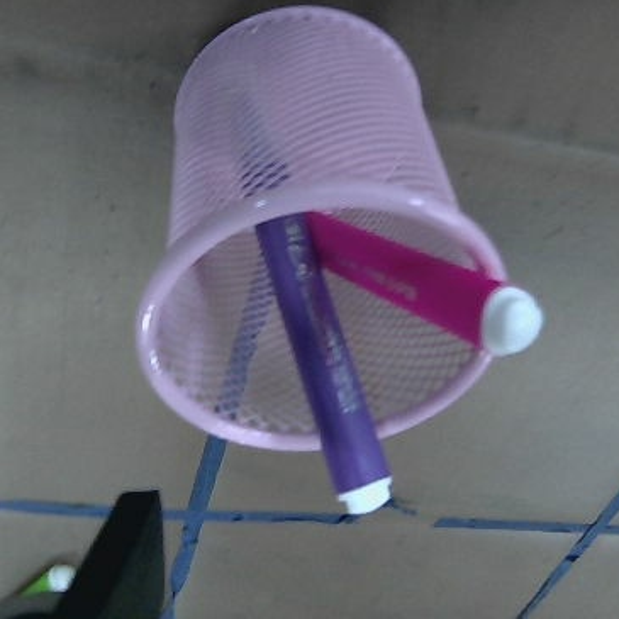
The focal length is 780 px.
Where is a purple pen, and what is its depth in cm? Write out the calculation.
Position in the image: (360, 474)
Edge pixels: (299, 372), (351, 356)
Size in pixels = √((351 - 299)² + (372 - 356)²) = 54 px
True size ≈ 1.4 cm
Distance = focal length · true size / size in pixels = 780 · 1.4 / 54 = 20.2 cm
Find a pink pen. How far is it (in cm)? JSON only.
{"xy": [487, 312], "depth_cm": 16.3}
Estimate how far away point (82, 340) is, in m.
0.316
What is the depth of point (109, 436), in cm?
35.7
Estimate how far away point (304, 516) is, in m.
0.419
